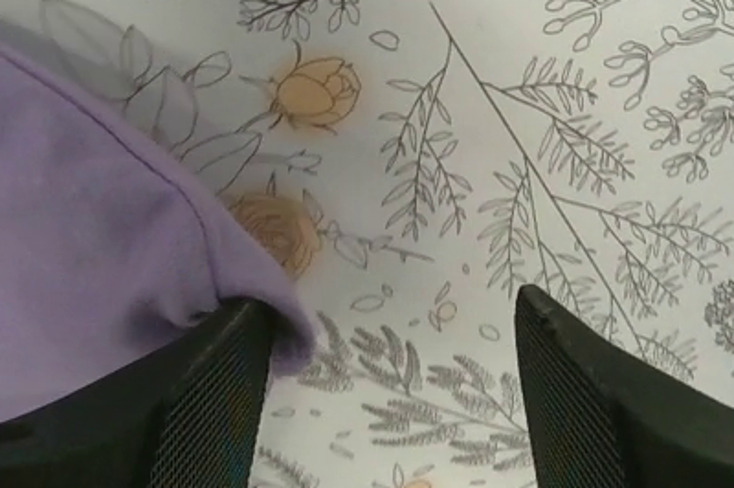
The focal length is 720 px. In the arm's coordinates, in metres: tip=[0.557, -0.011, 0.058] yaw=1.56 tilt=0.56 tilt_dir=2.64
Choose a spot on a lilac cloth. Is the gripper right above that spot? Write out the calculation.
Lilac cloth: pixel (8, 244)
Spot straight below the gripper: (349, 226)
Offset right in the image ≈ -0.076 m
Offset up in the image ≈ 0.010 m (as if seen from straight overhead; perspective puts the point's pixel below the landing spot)
Image right, in the arm's axes = (cos(yaw), sin(yaw)) = (cos(1.56), sin(1.56)) = (0.011, 1.000)
Image up, in the arm's axes = (-sin(yaw), cos(yaw)) = (-1.000, 0.011)
Move = offset right · image right + offset up · image up = -0.076 · (0.011, 1.000) + 0.010 · (-1.000, 0.011) = (-0.011, -0.076) m
Target = tip + move = (0.557, -0.011) + (-0.011, -0.076) = (0.546, -0.087) m
Length of the move = √((-0.011)² + (-0.076)²) = 0.077 m
Lined up (within 0.02 m)? 0.077 ≥ 0.02, so no
